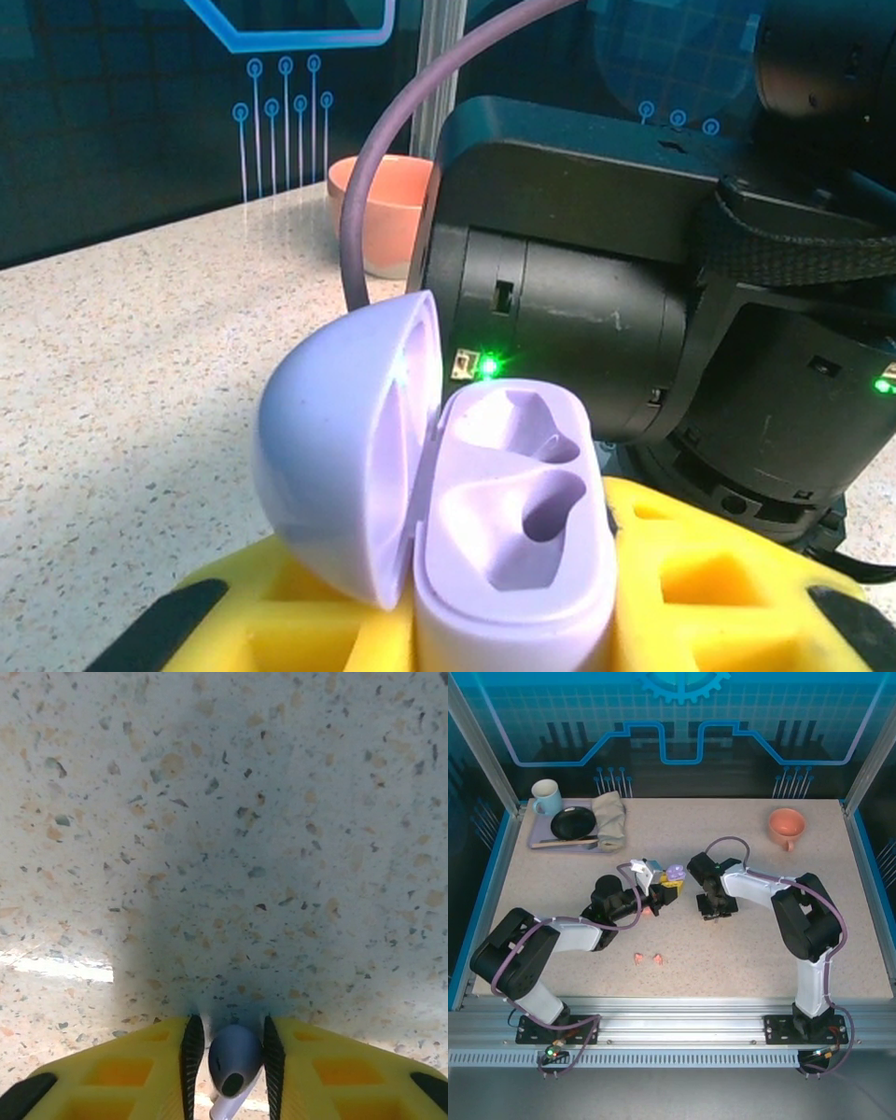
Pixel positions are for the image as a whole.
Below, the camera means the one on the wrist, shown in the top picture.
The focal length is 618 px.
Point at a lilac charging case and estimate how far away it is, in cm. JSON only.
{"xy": [516, 521], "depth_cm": 6.9}
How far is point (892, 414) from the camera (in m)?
0.13
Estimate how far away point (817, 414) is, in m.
0.13
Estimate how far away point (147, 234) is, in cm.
51.8
